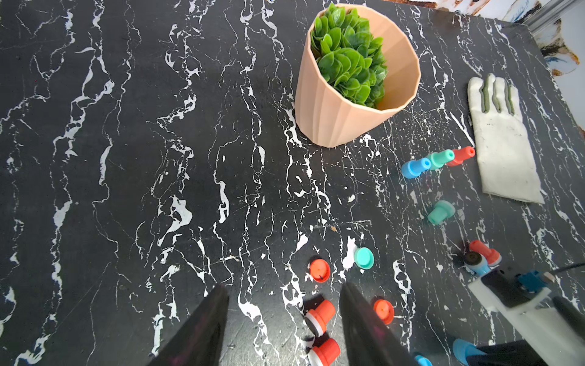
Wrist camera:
Suppose the red cap at (x=382, y=306) gets nudged to the right in the picture; would it end up more centred?
Answer: no
If the camera swivels sideways, in which direction, right or left, is the red cap at (x=382, y=306) lost before it is ever centred?
Answer: left
